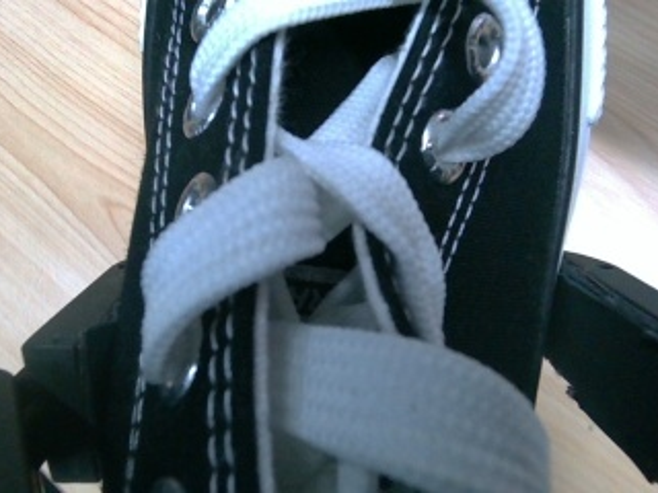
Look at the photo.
Verify: the spot at (231, 415) has smaller depth from the camera than the spot at (564, 401). Answer yes or no. -> yes
